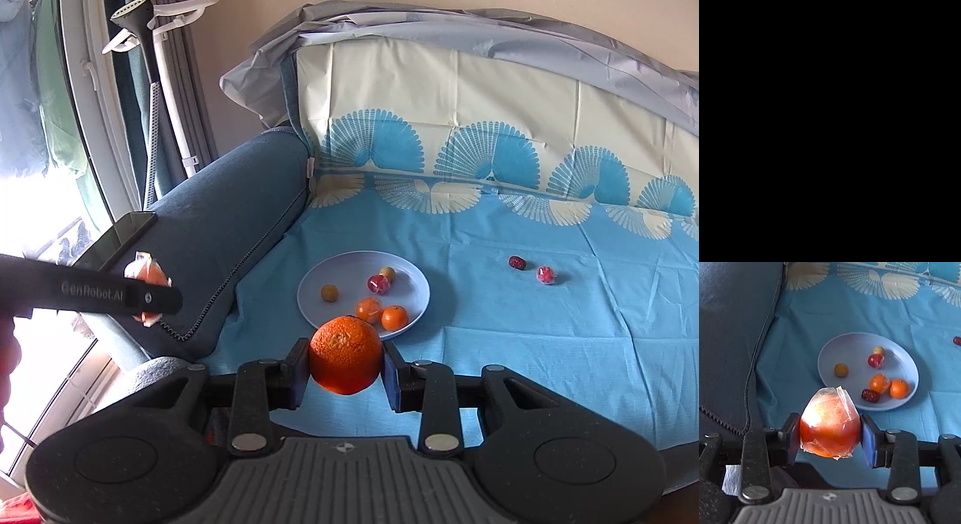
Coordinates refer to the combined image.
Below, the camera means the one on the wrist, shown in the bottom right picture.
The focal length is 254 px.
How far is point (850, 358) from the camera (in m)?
0.512
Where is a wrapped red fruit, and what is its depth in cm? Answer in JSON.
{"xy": [876, 360], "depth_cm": 49.3}
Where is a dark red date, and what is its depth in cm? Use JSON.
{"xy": [870, 395], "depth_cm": 43.5}
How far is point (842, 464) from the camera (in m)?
0.359
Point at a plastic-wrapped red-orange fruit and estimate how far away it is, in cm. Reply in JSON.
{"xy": [828, 427], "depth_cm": 12.8}
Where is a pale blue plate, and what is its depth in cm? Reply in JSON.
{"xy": [839, 352], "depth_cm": 51.2}
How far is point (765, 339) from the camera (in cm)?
52.9
